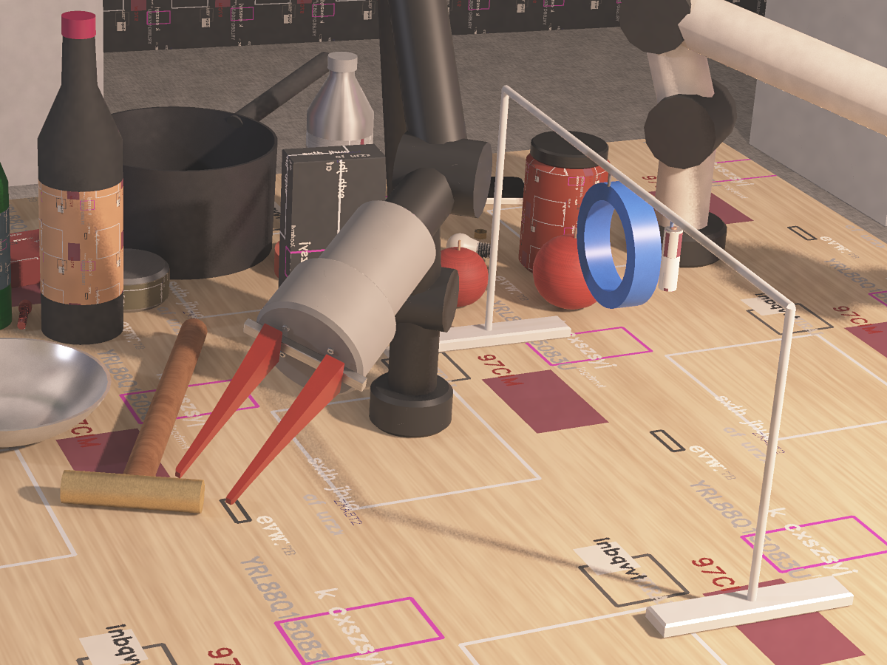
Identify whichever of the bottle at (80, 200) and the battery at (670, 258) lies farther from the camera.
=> the bottle
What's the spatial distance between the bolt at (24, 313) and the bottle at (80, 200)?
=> 0.15 meters
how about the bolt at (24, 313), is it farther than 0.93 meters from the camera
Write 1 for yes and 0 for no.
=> 1
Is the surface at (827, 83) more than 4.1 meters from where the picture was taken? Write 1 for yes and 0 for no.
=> 0
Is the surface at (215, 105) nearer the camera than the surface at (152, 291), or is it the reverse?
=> the surface at (152, 291)
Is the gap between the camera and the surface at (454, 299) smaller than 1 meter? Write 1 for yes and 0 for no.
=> 0
